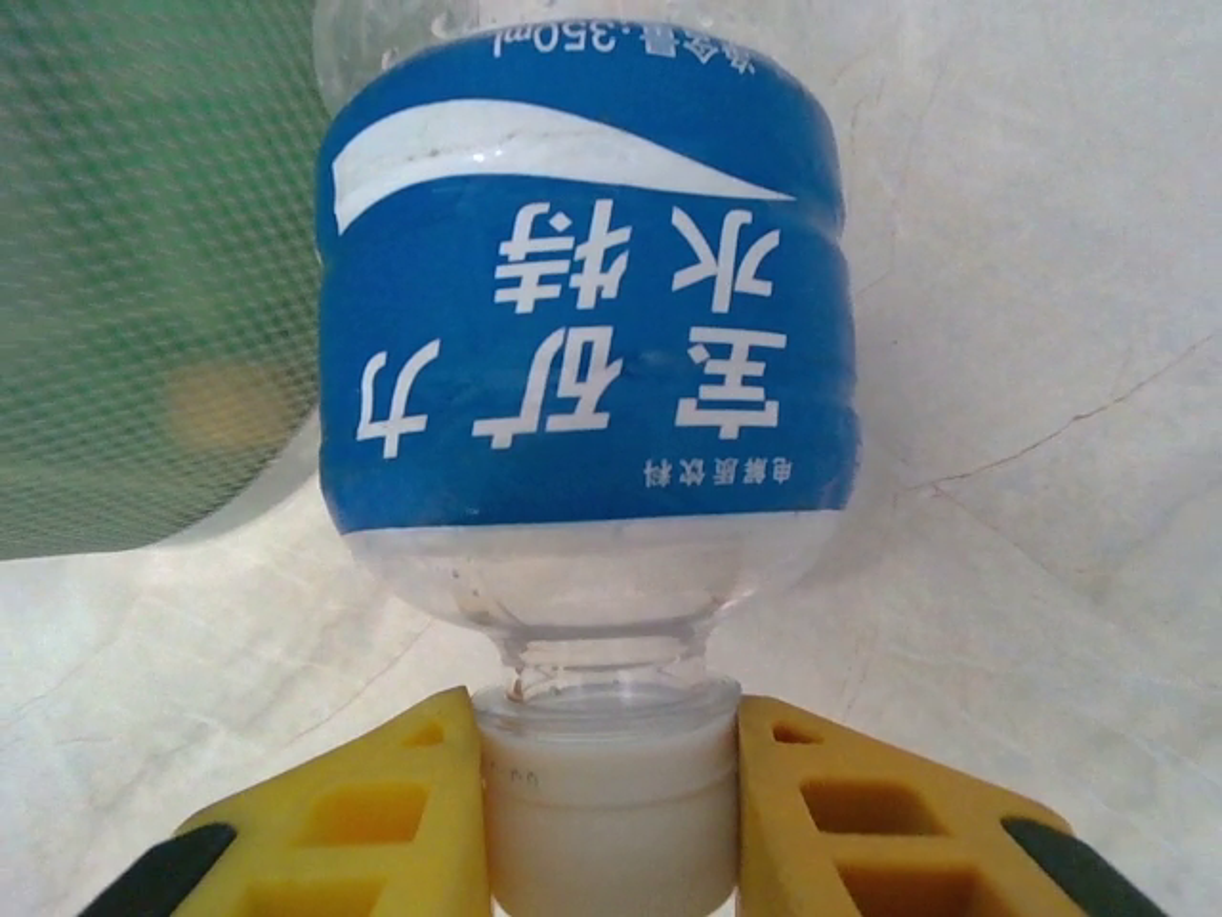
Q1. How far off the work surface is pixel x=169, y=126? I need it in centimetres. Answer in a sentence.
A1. It's 6.8 centimeters up.

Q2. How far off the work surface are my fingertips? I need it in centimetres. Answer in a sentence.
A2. The drop is 4.7 centimeters.

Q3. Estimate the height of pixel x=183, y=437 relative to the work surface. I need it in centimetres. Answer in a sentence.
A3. Its height is 4.0 centimeters.

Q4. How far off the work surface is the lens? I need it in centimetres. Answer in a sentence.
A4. The camera is at 13.4 centimeters.

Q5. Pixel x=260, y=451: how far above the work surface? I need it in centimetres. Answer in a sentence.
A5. It's 2.0 centimeters up.

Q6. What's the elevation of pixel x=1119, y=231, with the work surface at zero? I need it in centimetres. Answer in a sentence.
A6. It's 0.0 centimeters up.

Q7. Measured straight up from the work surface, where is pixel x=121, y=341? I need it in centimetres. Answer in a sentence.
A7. Its height is 6.2 centimeters.

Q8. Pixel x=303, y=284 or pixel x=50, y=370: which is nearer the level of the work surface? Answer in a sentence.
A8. It's pixel x=303, y=284.

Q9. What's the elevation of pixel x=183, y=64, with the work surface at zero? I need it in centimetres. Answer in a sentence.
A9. It's 6.9 centimeters up.

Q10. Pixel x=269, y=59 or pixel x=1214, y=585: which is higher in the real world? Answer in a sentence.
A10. It's pixel x=269, y=59.

